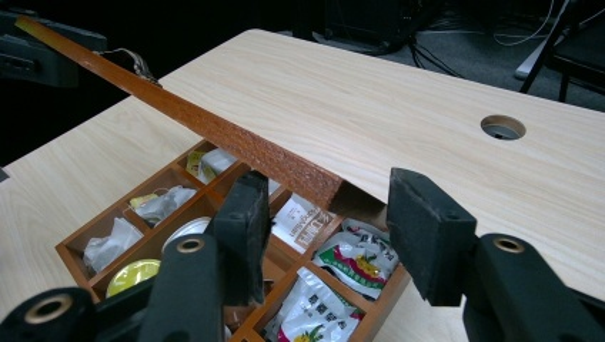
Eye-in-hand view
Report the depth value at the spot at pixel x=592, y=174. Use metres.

Its depth is about 0.322 m.

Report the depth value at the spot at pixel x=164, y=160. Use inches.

Depth: 16.6 in.

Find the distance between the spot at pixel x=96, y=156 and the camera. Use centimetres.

Maybe 44.7 cm.

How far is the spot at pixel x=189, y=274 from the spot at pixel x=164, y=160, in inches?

They're about 15.8 in apart.

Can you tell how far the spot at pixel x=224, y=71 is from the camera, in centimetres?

I'd estimate 57.0 cm.

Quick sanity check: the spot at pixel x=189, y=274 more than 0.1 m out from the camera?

no

